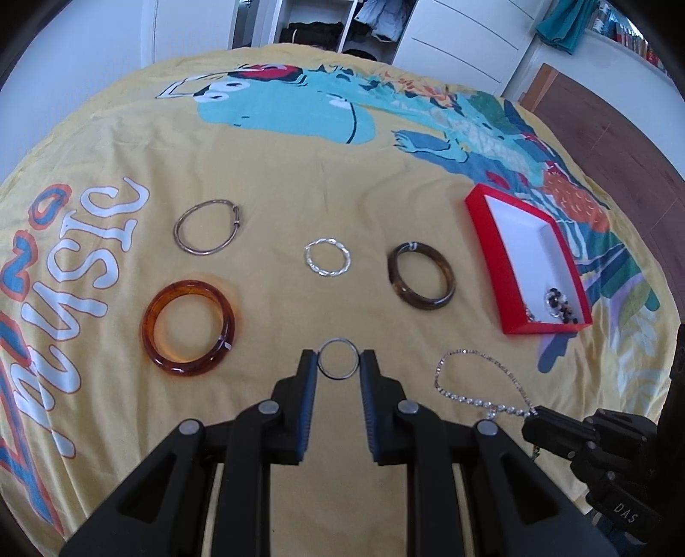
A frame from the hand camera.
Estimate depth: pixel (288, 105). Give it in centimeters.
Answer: 37.9
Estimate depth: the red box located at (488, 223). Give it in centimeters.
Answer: 28.5
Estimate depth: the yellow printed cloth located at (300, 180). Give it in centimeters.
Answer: 27.4
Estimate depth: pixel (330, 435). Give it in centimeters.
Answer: 15.9
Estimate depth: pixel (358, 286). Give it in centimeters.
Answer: 22.7
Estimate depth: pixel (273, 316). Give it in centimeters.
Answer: 19.5
